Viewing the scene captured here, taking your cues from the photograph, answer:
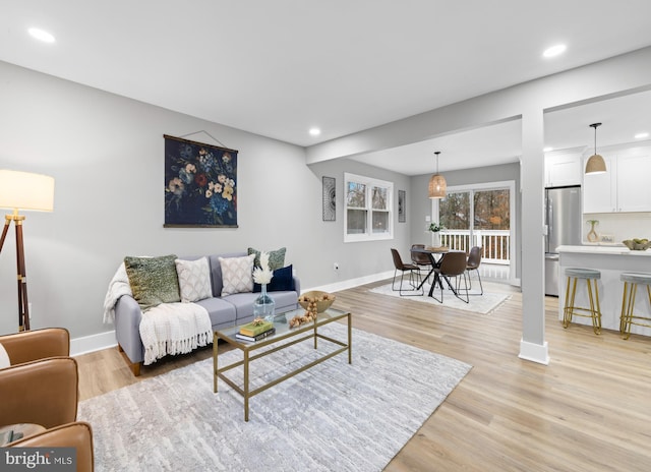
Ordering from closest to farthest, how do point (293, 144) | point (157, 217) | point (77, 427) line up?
point (77, 427), point (157, 217), point (293, 144)

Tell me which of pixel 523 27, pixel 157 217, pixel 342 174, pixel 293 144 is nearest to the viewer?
pixel 523 27

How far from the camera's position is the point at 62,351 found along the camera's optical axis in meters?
1.77

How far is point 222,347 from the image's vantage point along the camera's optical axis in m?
3.01

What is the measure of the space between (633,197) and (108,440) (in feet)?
23.0

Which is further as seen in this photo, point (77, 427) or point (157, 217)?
point (157, 217)

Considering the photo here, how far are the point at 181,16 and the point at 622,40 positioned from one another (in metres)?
3.12

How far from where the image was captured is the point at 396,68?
2.56m

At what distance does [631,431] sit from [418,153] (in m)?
4.58

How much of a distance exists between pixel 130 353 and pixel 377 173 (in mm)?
5651

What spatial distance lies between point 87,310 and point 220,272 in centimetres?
129

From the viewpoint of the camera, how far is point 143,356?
8.05ft

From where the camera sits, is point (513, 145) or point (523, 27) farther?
point (513, 145)

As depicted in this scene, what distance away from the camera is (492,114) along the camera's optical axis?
9.59 feet

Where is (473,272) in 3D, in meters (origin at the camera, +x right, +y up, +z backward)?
(3.54, -0.86, -7.00)

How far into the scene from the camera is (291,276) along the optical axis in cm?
366

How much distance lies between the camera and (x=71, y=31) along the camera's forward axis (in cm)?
206

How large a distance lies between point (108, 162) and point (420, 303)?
446 cm

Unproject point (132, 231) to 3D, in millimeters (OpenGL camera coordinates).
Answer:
(-2087, 50, -3168)

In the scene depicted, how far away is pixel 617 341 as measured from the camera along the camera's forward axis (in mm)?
3115

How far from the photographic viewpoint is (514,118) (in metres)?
2.83

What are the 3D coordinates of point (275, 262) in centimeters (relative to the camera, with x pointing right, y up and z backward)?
(-66, -36, -385)

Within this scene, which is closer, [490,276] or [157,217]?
[157,217]
